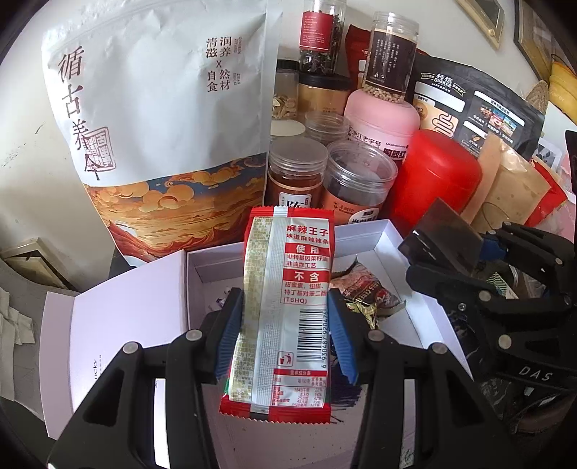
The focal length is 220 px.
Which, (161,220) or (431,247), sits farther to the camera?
(161,220)

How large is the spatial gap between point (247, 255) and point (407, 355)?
0.330ft

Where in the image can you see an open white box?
(216, 267)

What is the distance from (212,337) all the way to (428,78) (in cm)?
40.2

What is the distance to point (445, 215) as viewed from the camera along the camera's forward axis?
0.117 m

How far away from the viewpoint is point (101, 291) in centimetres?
18.8

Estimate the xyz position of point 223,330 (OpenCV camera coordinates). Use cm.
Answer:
(-2.4, 3.9, 7.9)

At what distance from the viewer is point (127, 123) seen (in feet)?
0.367

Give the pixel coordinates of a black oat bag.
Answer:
(479, 104)

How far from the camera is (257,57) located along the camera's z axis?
0.115 metres

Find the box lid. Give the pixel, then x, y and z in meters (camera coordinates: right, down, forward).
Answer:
(126, 306), at (-0.156, 0.073, 0.167)

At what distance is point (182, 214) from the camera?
17.4cm

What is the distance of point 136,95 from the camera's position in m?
0.103

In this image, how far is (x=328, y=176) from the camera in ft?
0.749

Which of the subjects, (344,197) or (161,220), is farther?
(344,197)

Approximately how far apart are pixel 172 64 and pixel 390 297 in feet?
0.827

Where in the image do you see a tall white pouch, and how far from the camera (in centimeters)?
(162, 108), 11.4 centimeters

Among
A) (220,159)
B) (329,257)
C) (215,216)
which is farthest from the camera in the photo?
(215,216)

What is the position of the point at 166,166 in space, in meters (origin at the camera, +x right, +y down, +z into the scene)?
(-0.088, -0.048, 0.142)

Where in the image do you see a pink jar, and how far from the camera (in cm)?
[382, 118], 22.6 cm

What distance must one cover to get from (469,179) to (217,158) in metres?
0.258

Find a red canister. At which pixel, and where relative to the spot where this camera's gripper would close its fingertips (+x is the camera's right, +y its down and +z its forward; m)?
(436, 180), offset (0.166, -0.091, 0.067)

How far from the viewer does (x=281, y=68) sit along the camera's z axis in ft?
0.730
